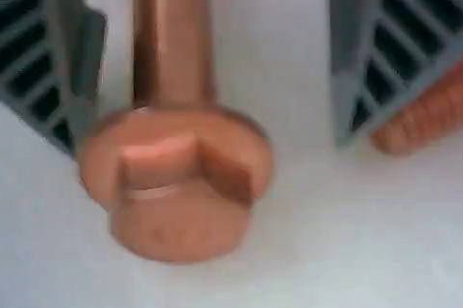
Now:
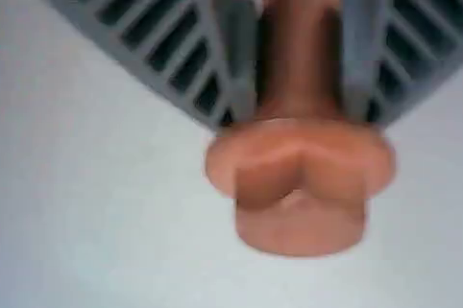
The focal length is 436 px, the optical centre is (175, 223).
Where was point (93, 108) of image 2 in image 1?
out of view
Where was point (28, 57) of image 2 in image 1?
out of view
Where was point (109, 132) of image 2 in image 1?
out of view
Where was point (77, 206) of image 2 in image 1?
out of view
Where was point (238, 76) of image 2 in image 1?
moved
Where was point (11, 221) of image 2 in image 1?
out of view
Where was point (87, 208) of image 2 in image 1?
out of view
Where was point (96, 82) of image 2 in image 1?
out of view
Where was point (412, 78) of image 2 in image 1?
on the gripper
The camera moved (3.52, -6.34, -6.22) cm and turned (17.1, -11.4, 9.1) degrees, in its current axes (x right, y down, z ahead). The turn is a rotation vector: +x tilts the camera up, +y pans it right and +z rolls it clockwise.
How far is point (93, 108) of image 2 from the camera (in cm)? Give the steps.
In image 1: out of view, so can't triangulate
Depth ≈ 13.6 cm
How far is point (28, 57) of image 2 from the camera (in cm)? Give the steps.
In image 1: out of view, so can't triangulate
Depth ≈ 13.4 cm
